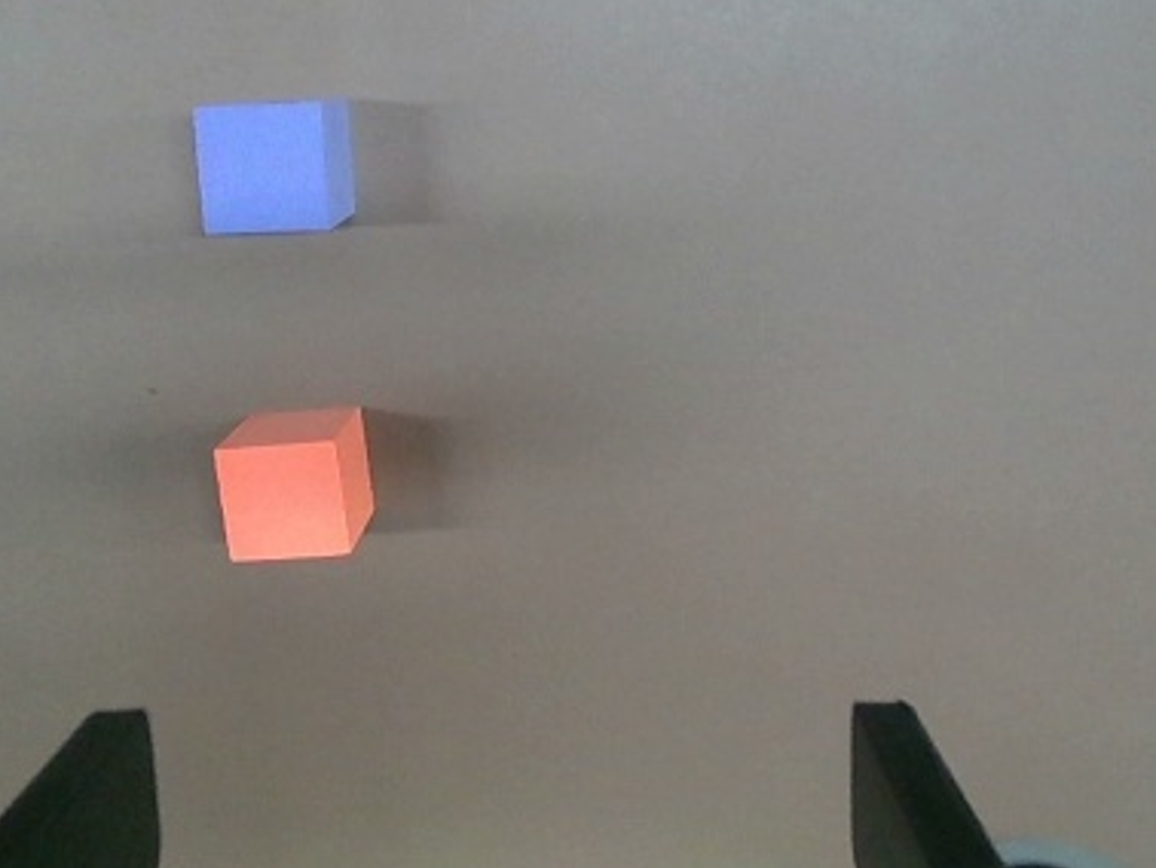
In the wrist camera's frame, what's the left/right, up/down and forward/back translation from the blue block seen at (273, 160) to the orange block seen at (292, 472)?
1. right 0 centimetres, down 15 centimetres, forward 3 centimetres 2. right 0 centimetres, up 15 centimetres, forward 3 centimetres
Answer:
1.
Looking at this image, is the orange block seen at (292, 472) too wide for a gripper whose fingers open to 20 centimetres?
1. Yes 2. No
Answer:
2.
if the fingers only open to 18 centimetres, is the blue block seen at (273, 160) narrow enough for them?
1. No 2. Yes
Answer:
2.
